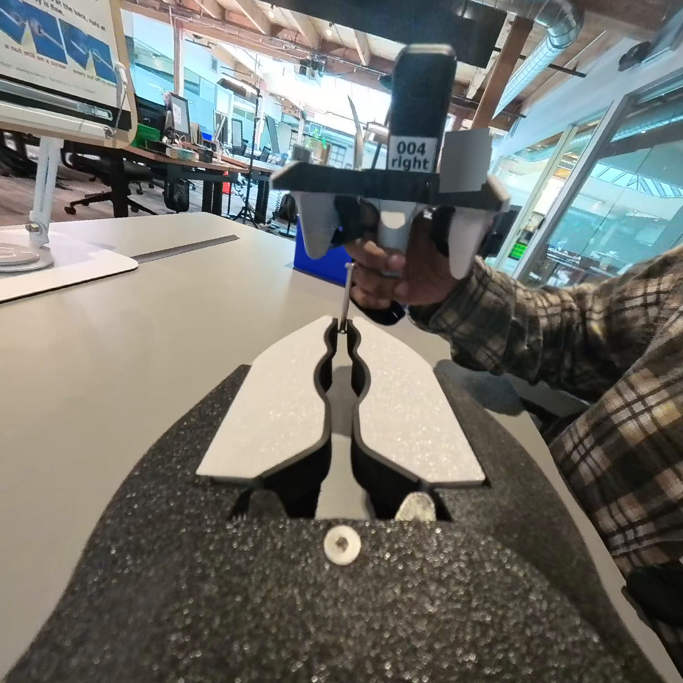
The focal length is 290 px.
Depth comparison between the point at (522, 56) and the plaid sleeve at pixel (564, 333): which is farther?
the point at (522, 56)
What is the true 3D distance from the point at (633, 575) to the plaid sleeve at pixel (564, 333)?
around 21.5 centimeters
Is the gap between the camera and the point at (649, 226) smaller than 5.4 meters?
yes
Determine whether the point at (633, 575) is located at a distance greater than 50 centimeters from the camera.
no
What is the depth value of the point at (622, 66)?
around 299.7 centimeters
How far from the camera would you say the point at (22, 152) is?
around 353.2 centimeters
